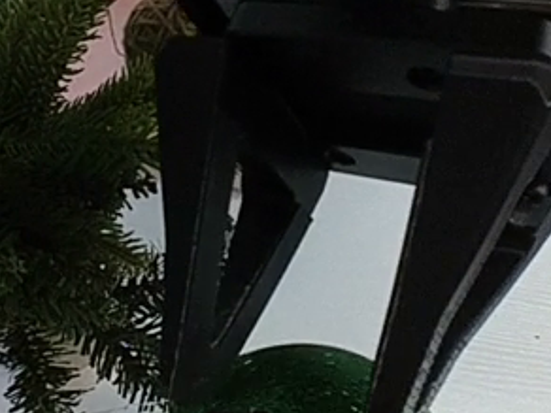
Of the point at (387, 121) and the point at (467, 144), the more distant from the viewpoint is the point at (387, 121).
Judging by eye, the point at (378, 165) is 17 centimetres from the camera.
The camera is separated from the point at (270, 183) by 16 centimetres.
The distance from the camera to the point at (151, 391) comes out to 25 centimetres.
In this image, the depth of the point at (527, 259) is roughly 15 centimetres.
